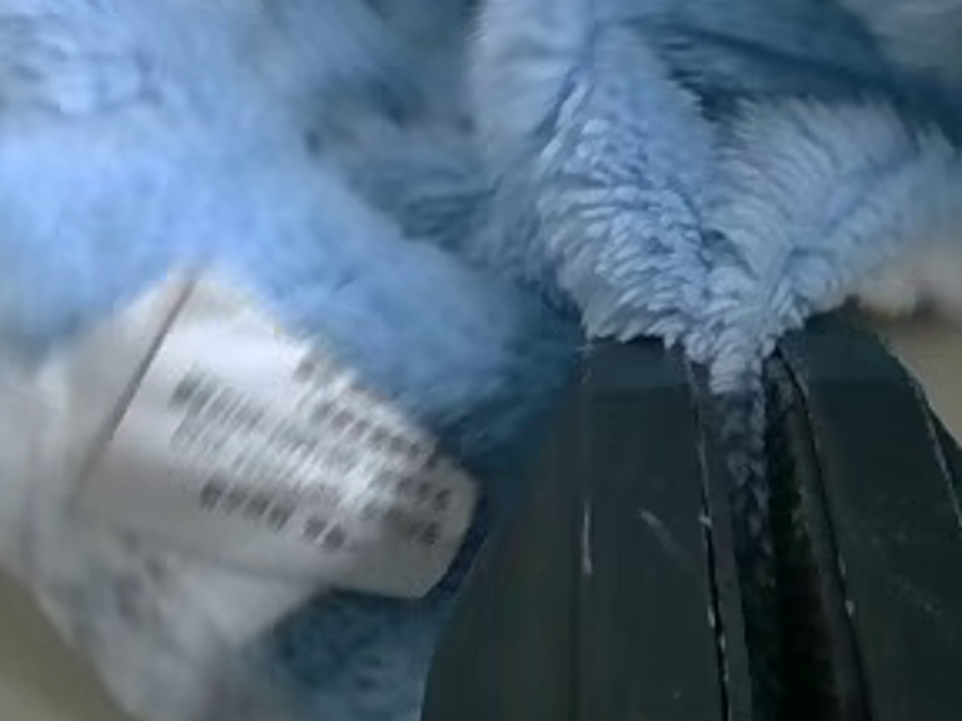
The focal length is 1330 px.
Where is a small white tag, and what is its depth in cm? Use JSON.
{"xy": [248, 458], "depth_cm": 9.0}
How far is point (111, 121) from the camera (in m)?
0.11
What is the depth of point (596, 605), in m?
0.06
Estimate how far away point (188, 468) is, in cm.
8.9
